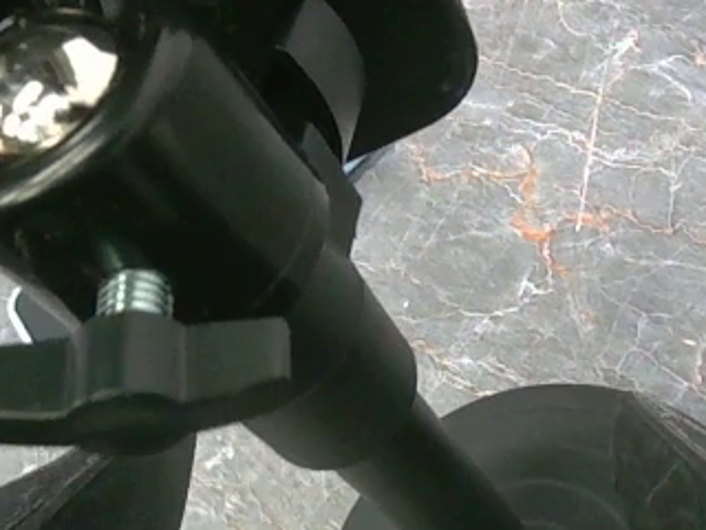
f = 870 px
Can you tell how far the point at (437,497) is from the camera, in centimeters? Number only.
12.3

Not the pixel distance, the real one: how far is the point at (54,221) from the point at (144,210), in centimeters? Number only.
0.6

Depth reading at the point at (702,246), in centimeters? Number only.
23.4

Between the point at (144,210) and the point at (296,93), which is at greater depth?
point at (296,93)

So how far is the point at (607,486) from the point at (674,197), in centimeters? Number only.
10.1

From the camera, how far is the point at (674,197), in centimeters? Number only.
24.8

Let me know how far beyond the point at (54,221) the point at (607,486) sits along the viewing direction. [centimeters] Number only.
11.9

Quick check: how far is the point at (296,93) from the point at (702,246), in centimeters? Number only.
17.4

